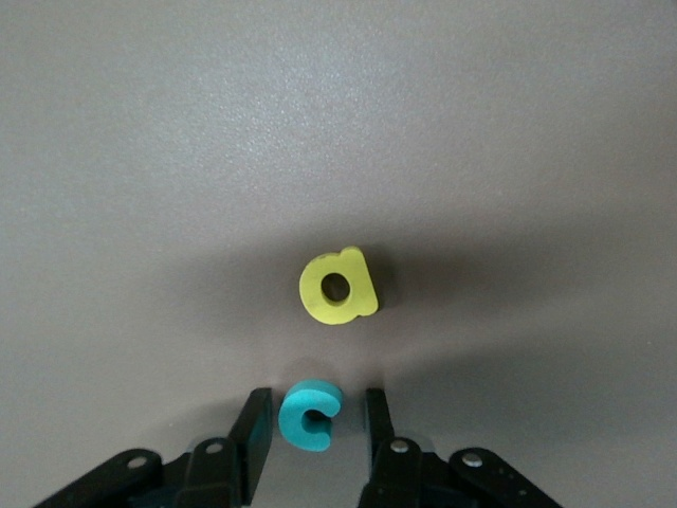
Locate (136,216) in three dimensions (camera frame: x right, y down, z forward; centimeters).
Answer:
(-7.3, -1.5, 14.5)

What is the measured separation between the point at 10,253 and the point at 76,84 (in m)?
0.07

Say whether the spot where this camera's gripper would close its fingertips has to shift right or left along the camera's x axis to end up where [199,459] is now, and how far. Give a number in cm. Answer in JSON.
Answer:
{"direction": "left", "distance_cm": 2.9}

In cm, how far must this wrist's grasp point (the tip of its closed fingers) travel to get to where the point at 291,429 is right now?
1.8

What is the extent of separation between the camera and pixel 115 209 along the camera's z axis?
0.474 feet

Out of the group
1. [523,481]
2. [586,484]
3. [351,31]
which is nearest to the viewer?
[523,481]

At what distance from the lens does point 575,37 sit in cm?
13.3

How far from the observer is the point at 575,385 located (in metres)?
0.15

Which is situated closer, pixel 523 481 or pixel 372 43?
pixel 523 481

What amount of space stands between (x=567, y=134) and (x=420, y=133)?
0.05 m

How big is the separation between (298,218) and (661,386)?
147 millimetres

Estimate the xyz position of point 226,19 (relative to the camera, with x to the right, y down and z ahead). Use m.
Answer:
(-0.038, -0.079, 0.134)

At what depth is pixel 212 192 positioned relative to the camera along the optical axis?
0.14m

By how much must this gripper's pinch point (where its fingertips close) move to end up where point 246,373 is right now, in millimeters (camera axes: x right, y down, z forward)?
(-25, -19, -11)

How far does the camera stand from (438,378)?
152mm

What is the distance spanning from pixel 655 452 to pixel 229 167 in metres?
0.19

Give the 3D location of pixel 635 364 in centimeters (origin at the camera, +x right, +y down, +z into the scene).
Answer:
(10.8, 3.9, 15.0)

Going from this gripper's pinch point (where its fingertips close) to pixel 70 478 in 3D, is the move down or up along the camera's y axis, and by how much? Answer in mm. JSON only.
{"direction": "down", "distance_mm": 25}

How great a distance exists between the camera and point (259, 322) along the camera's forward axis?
150 millimetres

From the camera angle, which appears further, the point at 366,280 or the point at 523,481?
the point at 366,280

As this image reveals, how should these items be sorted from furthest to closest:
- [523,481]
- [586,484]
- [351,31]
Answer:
1. [586,484]
2. [351,31]
3. [523,481]

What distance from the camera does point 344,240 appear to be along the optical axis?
0.14 m

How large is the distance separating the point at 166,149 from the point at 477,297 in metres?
0.12

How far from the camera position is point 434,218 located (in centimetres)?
14.3

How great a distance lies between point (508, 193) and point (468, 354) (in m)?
0.06

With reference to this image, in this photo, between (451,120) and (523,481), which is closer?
(523,481)

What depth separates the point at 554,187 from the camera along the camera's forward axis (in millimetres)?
140
